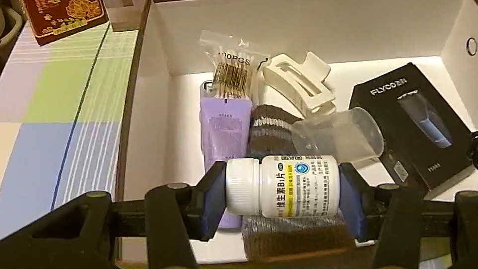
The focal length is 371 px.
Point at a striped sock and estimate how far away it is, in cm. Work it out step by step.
Location: (269, 130)
Endpoints: (248, 130), (291, 134)
Span in the image = √((291 − 248)² + (134 − 130)²) = 43 px
Real span ≈ 3.8 cm
Depth = focal length × real span / span in the image = 371 × 3.8 / 43 = 32.8 cm
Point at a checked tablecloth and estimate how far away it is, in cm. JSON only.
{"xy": [46, 113], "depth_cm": 35.8}
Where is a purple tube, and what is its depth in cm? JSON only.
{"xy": [227, 125], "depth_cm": 30.8}
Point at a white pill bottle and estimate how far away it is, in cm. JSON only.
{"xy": [282, 186], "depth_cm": 13.8}
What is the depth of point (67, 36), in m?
0.435
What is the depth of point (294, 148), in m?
0.319
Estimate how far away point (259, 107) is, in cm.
32.6
